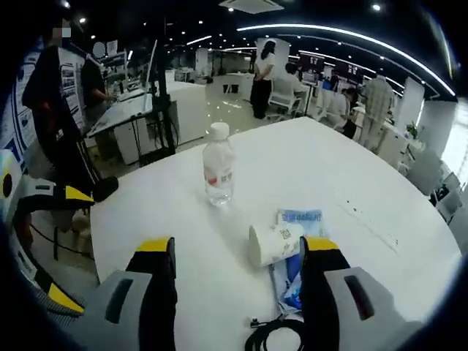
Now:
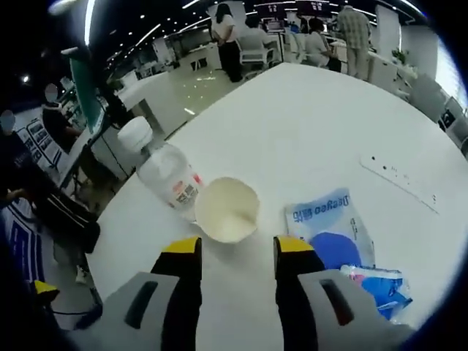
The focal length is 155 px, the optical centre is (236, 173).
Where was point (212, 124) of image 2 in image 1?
[239, 146]
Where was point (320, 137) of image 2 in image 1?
[313, 178]
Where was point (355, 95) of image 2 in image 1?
[352, 157]
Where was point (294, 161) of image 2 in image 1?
[290, 188]
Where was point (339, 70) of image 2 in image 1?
[352, 135]
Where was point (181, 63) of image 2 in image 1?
[215, 81]
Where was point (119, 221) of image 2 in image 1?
[143, 186]
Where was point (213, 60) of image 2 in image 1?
[244, 90]
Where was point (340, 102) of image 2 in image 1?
[337, 159]
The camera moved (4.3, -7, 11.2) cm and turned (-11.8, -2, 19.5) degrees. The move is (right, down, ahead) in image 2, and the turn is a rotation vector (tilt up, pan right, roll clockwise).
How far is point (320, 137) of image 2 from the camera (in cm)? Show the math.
Same point in image 1: (313, 178)
Lens distortion: too large to triangulate
Depth ≈ 28.8 cm
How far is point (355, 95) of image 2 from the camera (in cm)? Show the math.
Same point in image 1: (352, 157)
Lens distortion: too large to triangulate
Depth ≈ 37.6 cm
